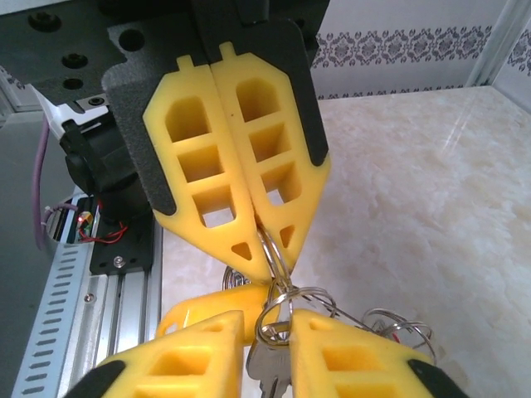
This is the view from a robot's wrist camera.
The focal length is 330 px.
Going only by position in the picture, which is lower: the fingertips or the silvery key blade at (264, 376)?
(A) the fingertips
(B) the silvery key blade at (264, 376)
B
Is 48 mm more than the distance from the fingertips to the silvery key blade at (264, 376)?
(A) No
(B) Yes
B
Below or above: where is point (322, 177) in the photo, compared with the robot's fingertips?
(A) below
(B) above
B
